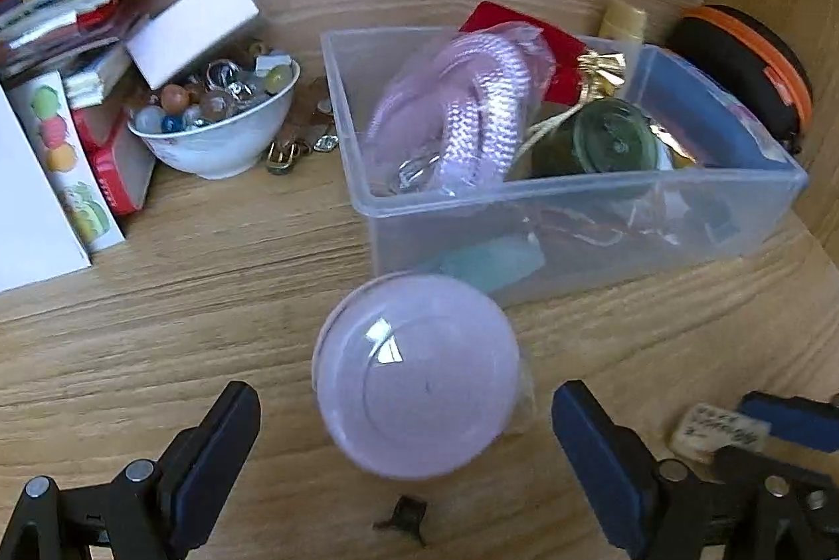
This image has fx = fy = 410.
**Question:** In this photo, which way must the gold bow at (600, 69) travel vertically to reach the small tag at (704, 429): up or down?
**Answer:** down

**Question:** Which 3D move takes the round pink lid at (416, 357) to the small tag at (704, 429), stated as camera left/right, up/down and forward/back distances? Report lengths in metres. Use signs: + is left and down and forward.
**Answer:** -0.115, 0.039, 0.019

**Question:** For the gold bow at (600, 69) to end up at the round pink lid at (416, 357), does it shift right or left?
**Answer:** left

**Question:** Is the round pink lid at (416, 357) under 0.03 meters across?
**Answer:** no

